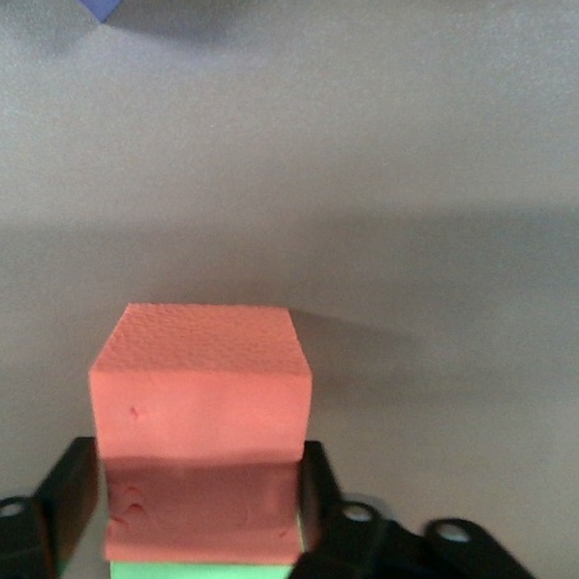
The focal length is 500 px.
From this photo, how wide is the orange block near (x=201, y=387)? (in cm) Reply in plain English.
The orange block near (x=201, y=387) measures 5.5 cm across.
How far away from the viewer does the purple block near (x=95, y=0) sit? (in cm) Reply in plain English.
The purple block near (x=95, y=0) appears at a camera distance of 14.8 cm.
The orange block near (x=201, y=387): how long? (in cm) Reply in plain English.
Tip to tip, the orange block near (x=201, y=387) measures about 7.9 cm.
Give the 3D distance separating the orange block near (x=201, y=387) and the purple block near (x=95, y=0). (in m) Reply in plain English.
A string stretched from the orange block near (x=201, y=387) to the purple block near (x=95, y=0) would measure 0.119 m.
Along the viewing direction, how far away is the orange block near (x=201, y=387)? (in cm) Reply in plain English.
From the viewpoint of this photo, the orange block near (x=201, y=387) is 12.6 cm away.
